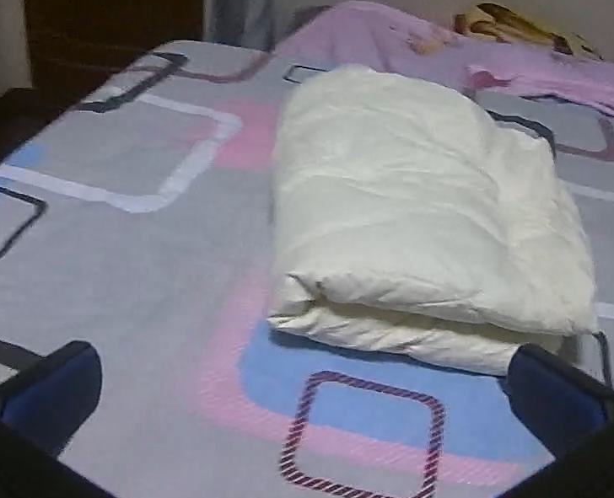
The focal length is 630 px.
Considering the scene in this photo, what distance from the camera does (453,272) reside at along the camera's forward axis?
0.391 meters

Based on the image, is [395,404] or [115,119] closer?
[395,404]

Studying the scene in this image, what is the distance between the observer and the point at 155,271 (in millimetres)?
512

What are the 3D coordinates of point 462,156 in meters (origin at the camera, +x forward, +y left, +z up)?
(0.494, -0.126, 0.074)

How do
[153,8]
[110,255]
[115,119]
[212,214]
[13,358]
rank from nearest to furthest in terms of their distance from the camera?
[13,358] < [110,255] < [212,214] < [115,119] < [153,8]

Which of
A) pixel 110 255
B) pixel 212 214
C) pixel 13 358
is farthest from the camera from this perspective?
pixel 212 214

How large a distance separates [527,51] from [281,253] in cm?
93.2

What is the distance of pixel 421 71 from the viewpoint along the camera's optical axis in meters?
1.147

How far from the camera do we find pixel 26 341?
426 mm

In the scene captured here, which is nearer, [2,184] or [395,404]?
[395,404]

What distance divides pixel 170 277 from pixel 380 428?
21.3cm

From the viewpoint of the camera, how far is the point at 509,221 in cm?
45.9

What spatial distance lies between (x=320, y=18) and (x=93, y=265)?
3.644ft

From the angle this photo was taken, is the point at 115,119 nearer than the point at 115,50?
Yes

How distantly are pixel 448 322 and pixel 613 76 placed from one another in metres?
0.927

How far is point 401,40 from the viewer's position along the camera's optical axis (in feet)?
4.416

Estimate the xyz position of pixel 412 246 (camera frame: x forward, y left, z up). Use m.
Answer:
(0.400, -0.067, 0.001)

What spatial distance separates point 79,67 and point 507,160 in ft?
7.437

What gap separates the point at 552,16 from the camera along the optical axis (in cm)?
197.7

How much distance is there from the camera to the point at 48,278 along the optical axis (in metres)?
0.484

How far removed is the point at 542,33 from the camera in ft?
5.591

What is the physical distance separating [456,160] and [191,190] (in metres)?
0.265

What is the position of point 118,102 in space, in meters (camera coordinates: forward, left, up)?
(0.754, 0.239, 0.183)
